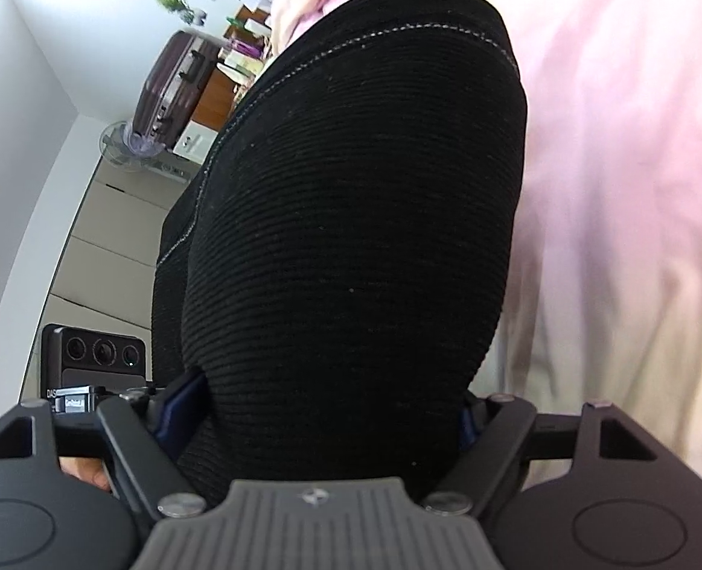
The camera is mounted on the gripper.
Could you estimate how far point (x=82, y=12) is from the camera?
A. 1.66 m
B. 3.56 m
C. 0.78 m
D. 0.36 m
A
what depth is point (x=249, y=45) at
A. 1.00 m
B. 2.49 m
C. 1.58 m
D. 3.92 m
C
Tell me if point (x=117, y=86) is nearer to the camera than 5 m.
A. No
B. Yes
B
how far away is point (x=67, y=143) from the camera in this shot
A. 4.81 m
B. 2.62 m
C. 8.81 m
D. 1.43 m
B
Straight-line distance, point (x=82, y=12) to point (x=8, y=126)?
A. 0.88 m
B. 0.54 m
A
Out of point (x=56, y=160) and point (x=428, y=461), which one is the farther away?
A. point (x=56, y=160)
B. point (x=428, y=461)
A
